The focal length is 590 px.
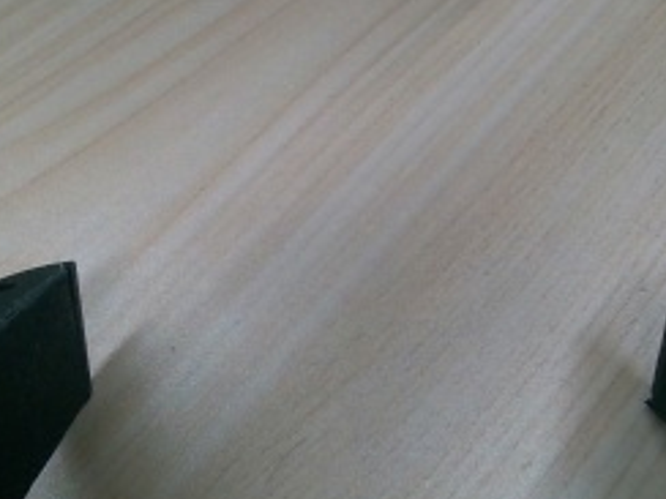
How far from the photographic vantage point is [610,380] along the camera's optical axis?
10.1 centimetres

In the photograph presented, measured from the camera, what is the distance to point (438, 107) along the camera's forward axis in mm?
126

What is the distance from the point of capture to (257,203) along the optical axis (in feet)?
0.38

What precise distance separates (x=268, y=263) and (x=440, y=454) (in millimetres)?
44

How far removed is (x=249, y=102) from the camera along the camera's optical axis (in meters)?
0.13

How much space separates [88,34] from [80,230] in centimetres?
5.1

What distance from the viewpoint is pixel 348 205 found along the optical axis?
115 mm

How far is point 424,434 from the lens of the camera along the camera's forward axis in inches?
3.78

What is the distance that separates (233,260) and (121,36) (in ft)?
0.21

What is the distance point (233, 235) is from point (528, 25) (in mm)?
84

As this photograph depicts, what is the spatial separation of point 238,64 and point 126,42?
27 millimetres

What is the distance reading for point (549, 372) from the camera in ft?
0.33

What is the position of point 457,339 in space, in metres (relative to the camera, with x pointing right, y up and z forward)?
(0.021, -0.016, 0.103)

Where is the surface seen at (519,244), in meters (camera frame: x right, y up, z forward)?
(0.035, 0.001, 0.112)

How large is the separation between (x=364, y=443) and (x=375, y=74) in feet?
0.25

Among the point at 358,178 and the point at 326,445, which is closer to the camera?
the point at 326,445

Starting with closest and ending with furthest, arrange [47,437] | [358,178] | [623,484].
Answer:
[47,437], [623,484], [358,178]

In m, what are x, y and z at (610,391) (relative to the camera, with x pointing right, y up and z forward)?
(0.046, -0.024, 0.100)

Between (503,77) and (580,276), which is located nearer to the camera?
(580,276)

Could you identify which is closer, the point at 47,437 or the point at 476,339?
the point at 47,437

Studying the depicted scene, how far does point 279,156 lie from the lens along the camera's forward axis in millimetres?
120

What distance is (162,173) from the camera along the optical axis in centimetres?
11.8

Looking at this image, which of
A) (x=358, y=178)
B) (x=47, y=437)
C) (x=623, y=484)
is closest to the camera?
(x=47, y=437)
